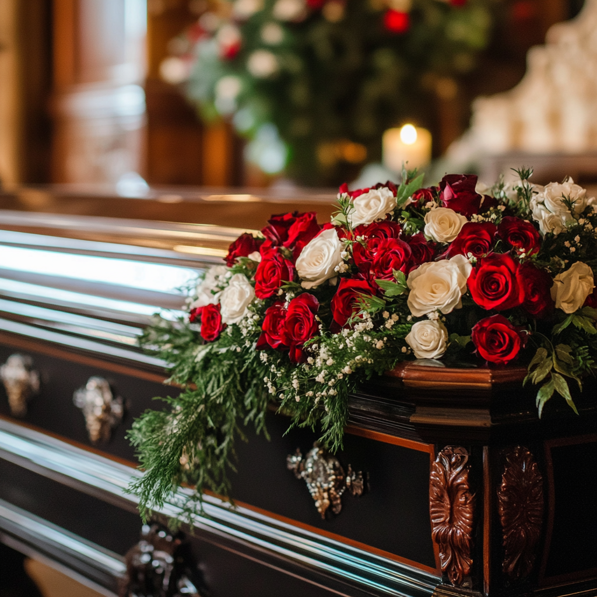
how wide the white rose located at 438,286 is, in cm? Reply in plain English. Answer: Measured across, the white rose located at 438,286 comes to 7.2cm.
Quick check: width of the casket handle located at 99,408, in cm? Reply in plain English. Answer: The span of the casket handle located at 99,408 from edge to edge is 5.8cm.
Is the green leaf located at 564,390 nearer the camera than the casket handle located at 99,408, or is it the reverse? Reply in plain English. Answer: Depth-wise, of the green leaf located at 564,390 and the casket handle located at 99,408, the nearer is the green leaf.
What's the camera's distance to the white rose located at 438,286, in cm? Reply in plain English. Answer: The distance from the camera to the white rose located at 438,286 is 109.0cm.
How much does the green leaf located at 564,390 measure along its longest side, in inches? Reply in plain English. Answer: The estimated length of the green leaf located at 564,390 is 1.7in.
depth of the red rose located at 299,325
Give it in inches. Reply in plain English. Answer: Looking through the camera, the red rose located at 299,325 is about 45.0in away.
